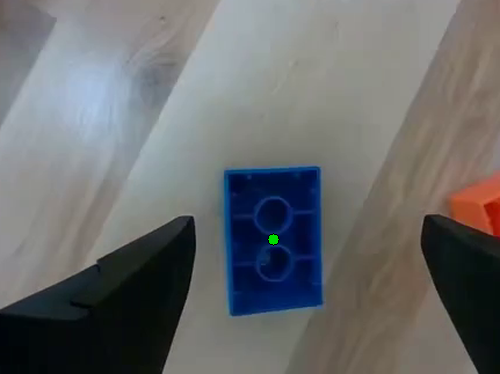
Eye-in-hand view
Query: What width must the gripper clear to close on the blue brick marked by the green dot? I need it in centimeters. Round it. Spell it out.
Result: Three centimetres.
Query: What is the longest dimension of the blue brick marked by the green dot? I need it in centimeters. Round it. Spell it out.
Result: Five centimetres.
